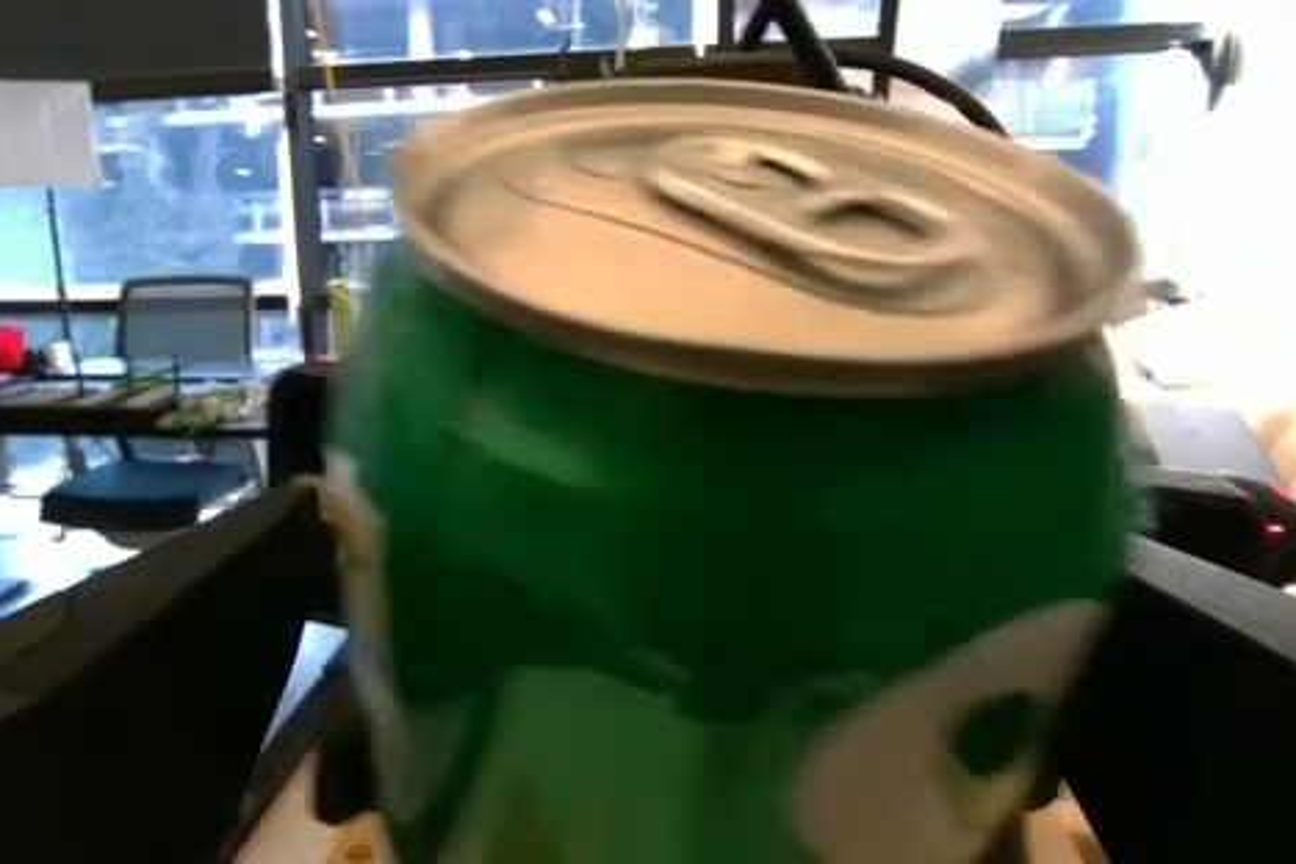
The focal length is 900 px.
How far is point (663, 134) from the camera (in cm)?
8.2
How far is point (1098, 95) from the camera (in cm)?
305.8
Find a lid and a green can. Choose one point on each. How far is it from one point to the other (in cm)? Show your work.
Lid: at (726, 231), depth ≈ 6.7 cm
Green can: at (732, 505), depth ≈ 5.4 cm
Gap across the image ≈ 1.9 cm
Depth gap = 6.7 - 5.4 = 1.3 cm
Distance = √(gap across the image² + depth gap²) = √(1.9² + 1.3²) = 2.3 cm
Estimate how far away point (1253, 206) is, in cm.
280.0
